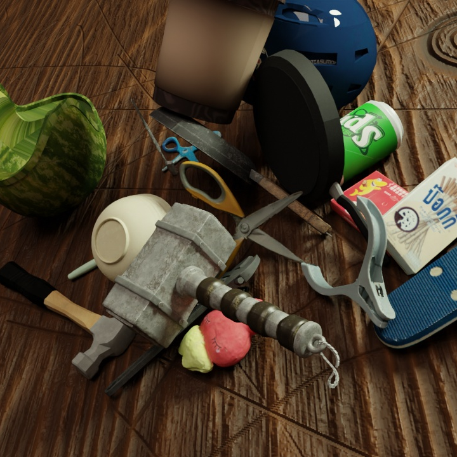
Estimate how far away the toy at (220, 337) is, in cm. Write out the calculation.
Opposite edges: (219, 311), (189, 370)
Actual size ≈ 8.6 cm
Size in pixels = √((219 - 189)² + (370 - 311)²) = 66 px
Focal length ≈ 580 px
Distance from the camera = focal length × actual size / size in pixels = 580 × 8.6 / 66 = 75.6 cm
